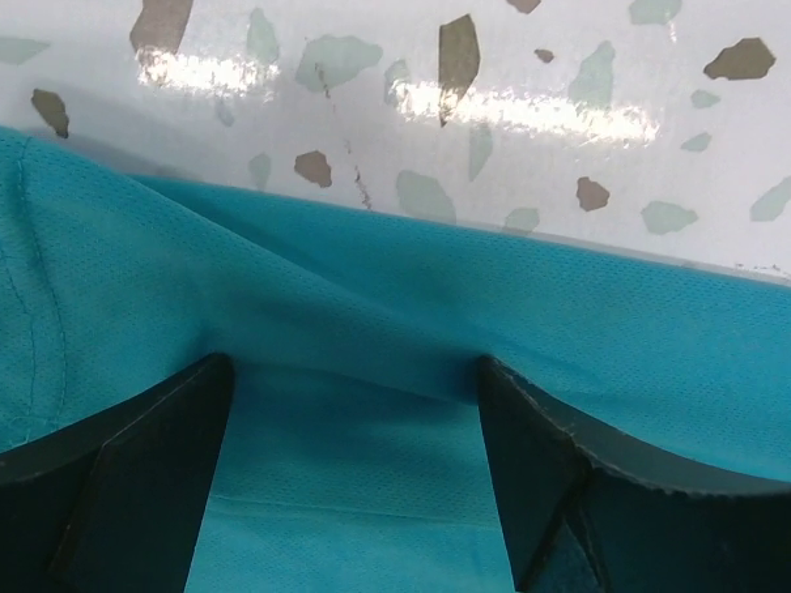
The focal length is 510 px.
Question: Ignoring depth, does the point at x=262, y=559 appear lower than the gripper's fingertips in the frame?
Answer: Yes.

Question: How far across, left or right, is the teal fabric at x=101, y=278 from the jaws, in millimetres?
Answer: Roughly 65 millimetres left for the teal fabric at x=101, y=278.

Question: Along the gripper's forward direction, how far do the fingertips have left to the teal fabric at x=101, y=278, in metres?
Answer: Around 0.009 metres forward.

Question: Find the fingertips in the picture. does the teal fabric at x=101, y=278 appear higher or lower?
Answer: In the picture, the teal fabric at x=101, y=278 appears higher than the fingertips.

